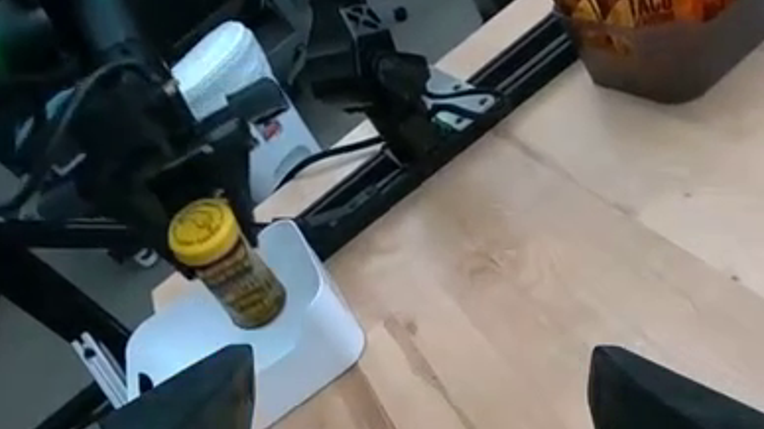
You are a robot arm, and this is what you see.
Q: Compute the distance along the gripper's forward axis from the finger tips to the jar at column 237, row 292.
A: 0.318 metres
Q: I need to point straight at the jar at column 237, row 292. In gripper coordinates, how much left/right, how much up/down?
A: Left: 0.097 metres, then down: 0.125 metres
